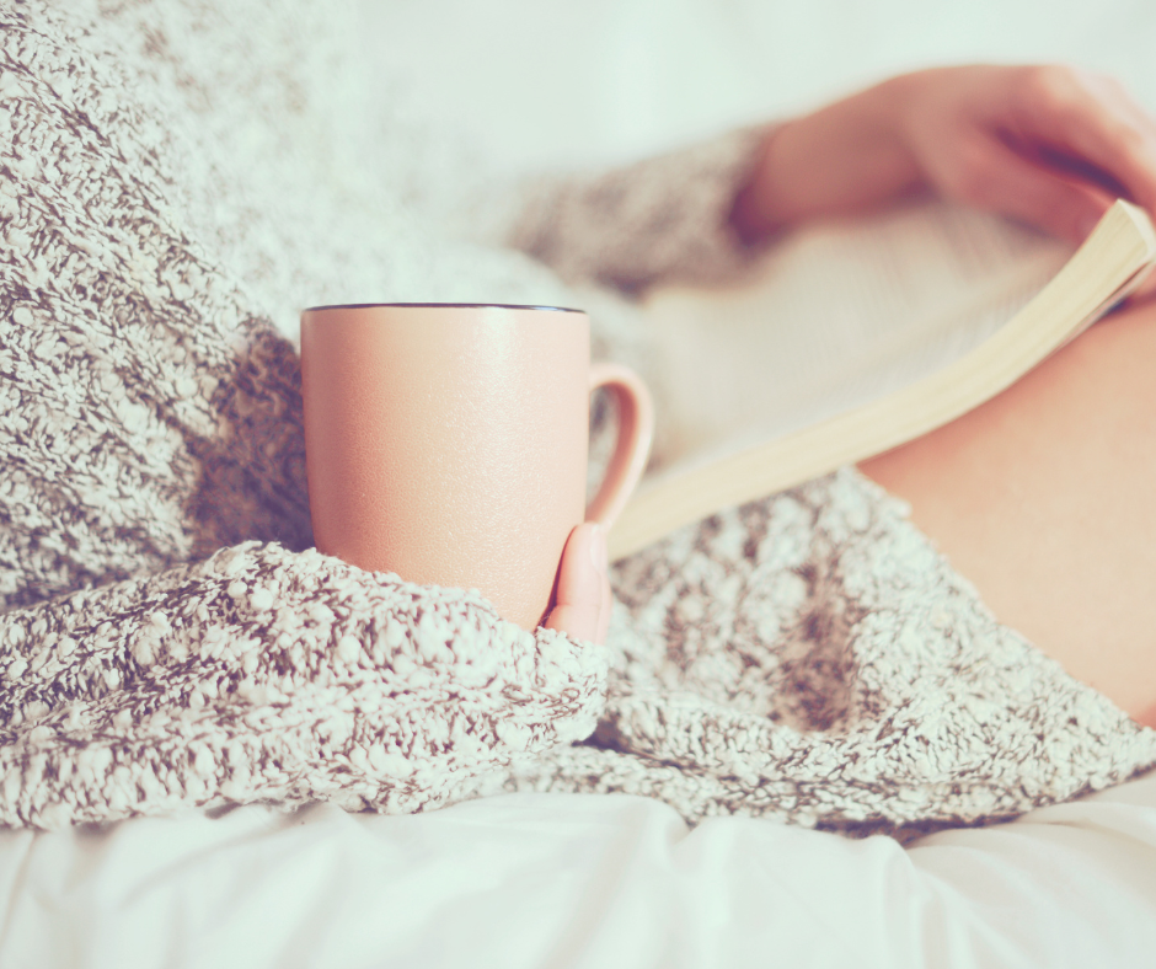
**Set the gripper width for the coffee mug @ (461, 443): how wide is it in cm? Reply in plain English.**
I'd estimate 8.9 cm.

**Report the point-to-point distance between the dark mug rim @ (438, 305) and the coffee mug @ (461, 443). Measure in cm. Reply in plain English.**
4.1 cm or so.

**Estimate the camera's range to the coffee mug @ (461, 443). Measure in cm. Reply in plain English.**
26.8 cm or so.

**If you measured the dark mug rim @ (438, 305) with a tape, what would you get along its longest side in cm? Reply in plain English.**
My estimate is 8.2 cm.

